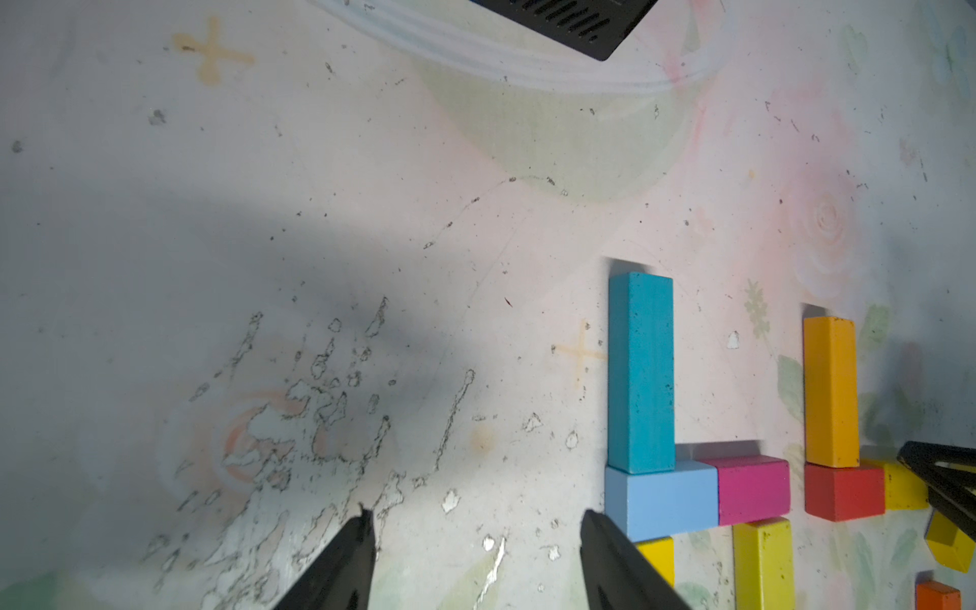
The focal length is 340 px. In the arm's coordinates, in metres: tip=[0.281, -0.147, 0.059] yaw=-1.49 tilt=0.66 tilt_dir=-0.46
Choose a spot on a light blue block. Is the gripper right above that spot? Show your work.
Light blue block: at (659, 496)
Where the gripper would land: (435, 460)
Gap right in the image: about 0.102 m
Gap up in the image: about -0.021 m
Image right, in the arm's axes = (cos(yaw), sin(yaw)) = (cos(-1.49), sin(-1.49)) = (0.081, -0.997)
Image up, in the arm's axes = (-sin(yaw), cos(yaw)) = (0.997, 0.081)
Move = gap right * image right + gap up * image up = 0.102 * (0.081, -0.997) + (-0.021) * (0.997, 0.081) = (-0.013, -0.103) m
Target = tip + move = (0.281, -0.147) + (-0.013, -0.103) = (0.268, -0.250) m
Length of the move = sqrt((-0.013)^2 + (-0.103)^2) = 0.104 m
Lined up (within 0.02 m)? 0.104 >= 0.02, so no
